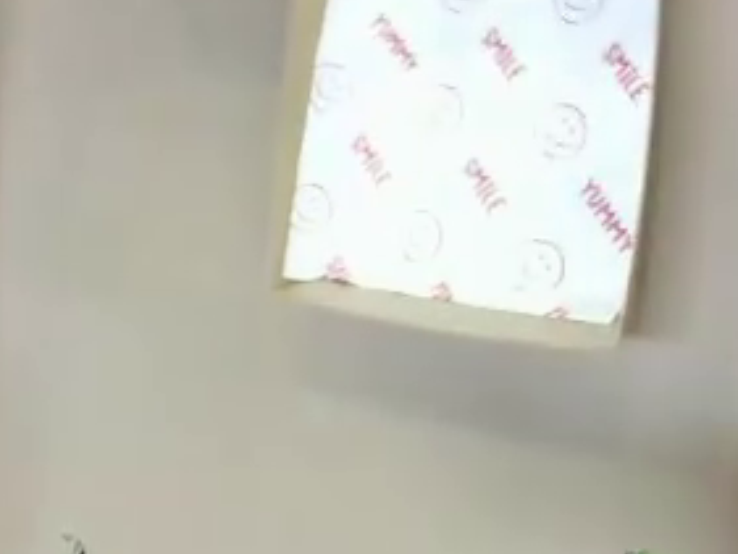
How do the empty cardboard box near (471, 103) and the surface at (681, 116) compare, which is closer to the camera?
The surface at (681, 116)
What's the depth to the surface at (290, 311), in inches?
~14.4 inches
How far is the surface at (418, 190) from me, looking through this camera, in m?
~0.329 meters
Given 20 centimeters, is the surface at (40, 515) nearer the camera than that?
No
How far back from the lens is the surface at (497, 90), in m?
~0.312 meters
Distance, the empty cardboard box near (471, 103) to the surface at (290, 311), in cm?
~10.8 centimeters
